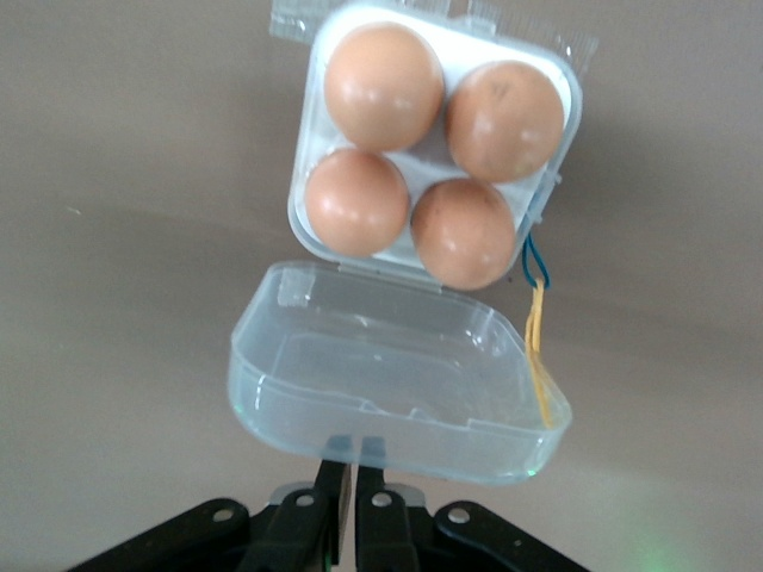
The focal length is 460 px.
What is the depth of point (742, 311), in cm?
26.9
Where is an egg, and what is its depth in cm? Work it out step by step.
Pixel: (383, 82)
Opposite edges: (324, 86), (442, 86)
Size in the image = 442 - 324 = 118 px
Physical size ≈ 4.1 cm
Distance from the camera = focal length · physical size / size in the image = 460 · 4.1 / 118 = 16.0 cm
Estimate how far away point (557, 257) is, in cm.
24.8
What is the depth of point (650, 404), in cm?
31.1
